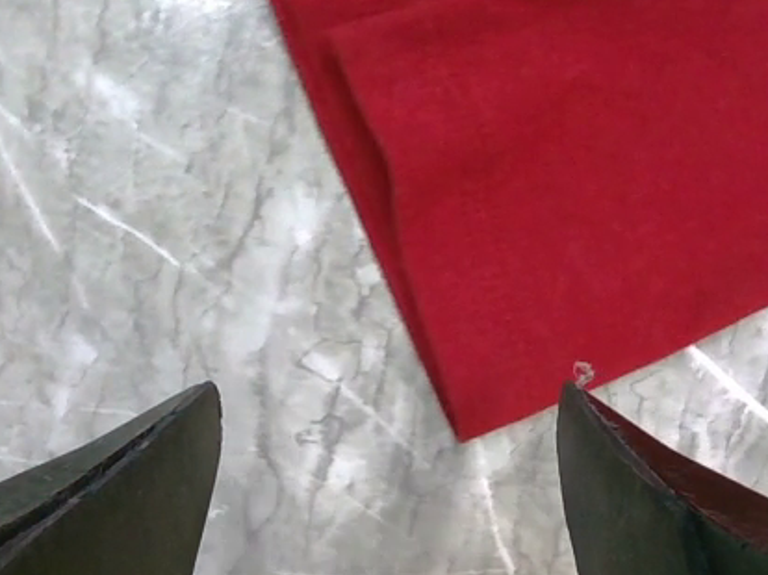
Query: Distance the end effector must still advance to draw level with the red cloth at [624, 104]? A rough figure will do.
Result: 8 centimetres
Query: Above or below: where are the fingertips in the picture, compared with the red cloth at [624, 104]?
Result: Below
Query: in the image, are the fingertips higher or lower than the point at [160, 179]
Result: Lower
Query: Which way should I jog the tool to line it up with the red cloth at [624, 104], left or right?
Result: Right
